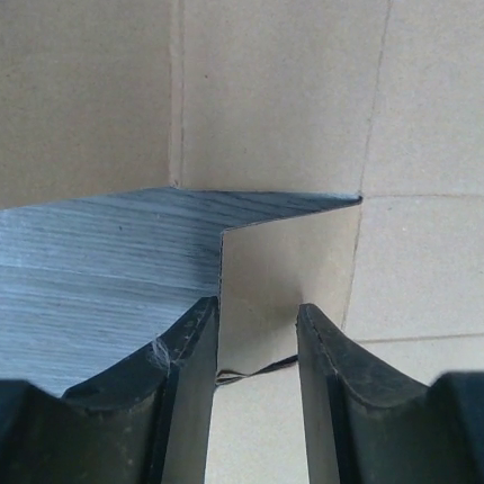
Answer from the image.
Prompt: Lateral offset direction of the paper box at pixel (456,105) relative to the TCP: left or right?
Response: right

Prompt: Along the approach direction, how far must the gripper still advance to reach the paper box at pixel (456,105)?
Response: approx. 49 mm

